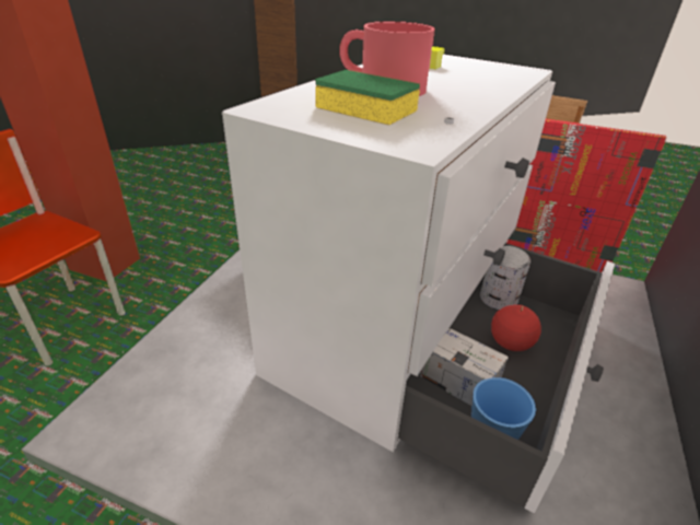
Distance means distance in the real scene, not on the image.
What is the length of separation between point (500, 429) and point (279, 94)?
51.2 cm

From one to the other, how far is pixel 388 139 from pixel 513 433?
1.318ft

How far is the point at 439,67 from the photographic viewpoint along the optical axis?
745mm

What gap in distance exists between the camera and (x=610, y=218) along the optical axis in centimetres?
131.2

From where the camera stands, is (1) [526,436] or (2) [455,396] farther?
(2) [455,396]

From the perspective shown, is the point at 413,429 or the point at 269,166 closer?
the point at 269,166

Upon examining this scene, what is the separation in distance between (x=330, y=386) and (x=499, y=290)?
40.0cm

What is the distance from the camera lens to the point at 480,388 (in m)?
0.635

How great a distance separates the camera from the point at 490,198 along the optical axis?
611mm

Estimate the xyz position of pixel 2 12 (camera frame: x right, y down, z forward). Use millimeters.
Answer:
(-1337, -962, 1769)

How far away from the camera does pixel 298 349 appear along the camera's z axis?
2.199 feet

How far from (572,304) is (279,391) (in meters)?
0.586

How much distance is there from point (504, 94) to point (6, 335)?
2.425 meters

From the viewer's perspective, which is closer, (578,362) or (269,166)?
(269,166)

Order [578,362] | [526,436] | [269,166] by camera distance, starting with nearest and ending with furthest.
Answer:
[269,166]
[578,362]
[526,436]

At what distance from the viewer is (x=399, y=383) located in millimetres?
583

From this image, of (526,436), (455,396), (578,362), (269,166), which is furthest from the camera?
(455,396)

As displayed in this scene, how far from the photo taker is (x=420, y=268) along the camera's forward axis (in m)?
0.482

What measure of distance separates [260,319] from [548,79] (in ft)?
1.975

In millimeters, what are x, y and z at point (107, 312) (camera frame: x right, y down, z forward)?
(-1206, 248, 2287)

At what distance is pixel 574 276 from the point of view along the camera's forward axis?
872mm

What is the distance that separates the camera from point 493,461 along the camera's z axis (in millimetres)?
584

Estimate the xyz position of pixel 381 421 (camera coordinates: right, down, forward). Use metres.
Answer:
(0.044, 0.223, 0.645)
